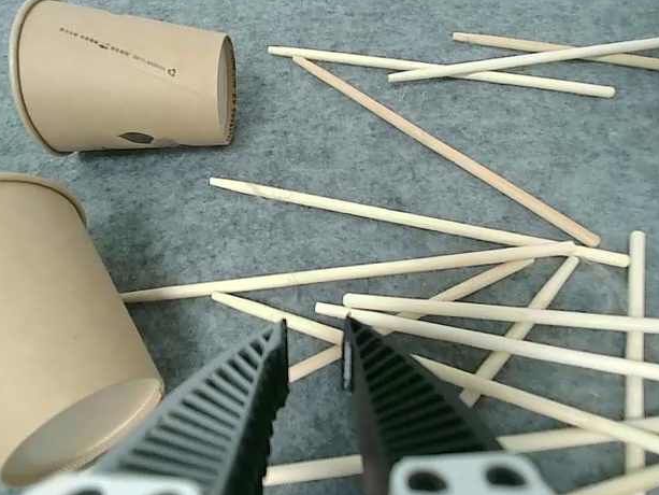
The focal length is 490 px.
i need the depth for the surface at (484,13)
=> It's 27.4 cm away.
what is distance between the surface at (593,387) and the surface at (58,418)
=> Approximately 17.4 cm.
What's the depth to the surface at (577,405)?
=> The depth is 17.3 cm.
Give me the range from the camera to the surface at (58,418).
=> I'd say 13.7 cm.
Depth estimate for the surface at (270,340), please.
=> 11.8 cm from the camera.
